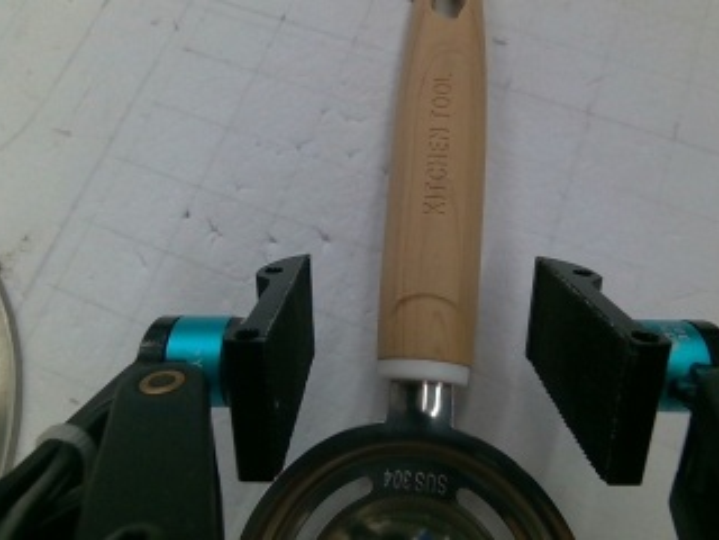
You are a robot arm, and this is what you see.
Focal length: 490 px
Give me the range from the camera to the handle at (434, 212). approx. 11 cm
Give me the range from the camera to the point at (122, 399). approx. 6 cm
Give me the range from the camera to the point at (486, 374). approx. 12 cm
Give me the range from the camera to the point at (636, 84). approx. 14 cm
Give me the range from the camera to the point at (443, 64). approx. 12 cm
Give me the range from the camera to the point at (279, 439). approx. 8 cm
